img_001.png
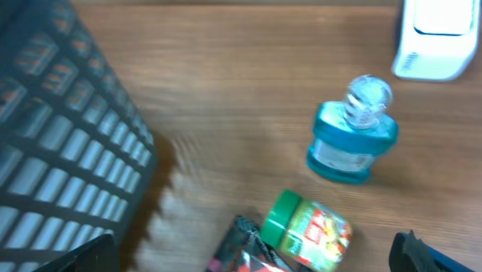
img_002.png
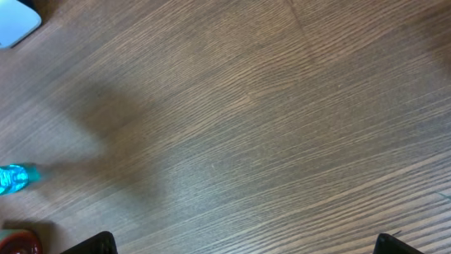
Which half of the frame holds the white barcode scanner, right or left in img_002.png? left
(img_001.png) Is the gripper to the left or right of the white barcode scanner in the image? left
